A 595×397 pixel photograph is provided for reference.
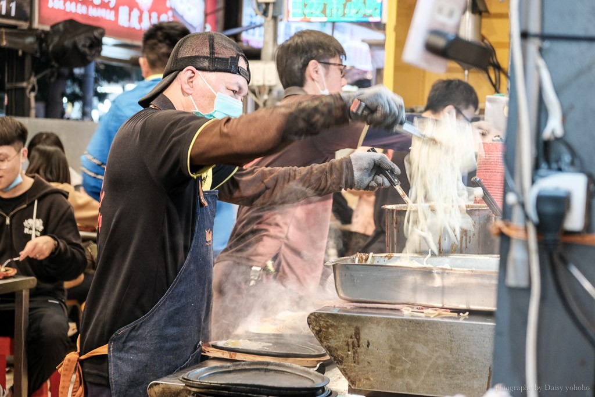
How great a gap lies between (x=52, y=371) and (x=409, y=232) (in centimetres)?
280

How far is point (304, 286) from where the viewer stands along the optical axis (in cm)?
351

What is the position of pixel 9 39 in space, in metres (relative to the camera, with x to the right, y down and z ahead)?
(-3.39, -1.87, 7.75)

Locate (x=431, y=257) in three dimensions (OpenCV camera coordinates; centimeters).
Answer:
(52, 23, 254)

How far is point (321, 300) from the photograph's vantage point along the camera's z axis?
3324mm

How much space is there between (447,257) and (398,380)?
0.70 meters

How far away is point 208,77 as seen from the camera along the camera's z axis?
249 centimetres

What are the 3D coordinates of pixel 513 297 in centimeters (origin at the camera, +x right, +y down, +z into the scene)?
(40, 18, 121)

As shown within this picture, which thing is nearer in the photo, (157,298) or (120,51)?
(157,298)

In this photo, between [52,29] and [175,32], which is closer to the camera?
[175,32]

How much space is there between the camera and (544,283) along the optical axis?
1.19m

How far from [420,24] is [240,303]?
235cm

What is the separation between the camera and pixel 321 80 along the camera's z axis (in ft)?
12.1

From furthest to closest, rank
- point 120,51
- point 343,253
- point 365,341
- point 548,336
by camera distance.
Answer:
point 120,51 → point 343,253 → point 365,341 → point 548,336

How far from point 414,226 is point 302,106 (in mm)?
1041

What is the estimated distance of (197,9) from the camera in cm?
1002

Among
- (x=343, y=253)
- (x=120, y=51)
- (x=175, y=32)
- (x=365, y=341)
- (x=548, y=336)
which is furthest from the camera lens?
(x=120, y=51)

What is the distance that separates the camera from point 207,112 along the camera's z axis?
2555 millimetres

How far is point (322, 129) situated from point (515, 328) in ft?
2.53

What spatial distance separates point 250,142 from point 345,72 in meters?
2.17

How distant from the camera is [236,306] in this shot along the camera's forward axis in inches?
132

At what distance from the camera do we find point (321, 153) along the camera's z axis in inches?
141
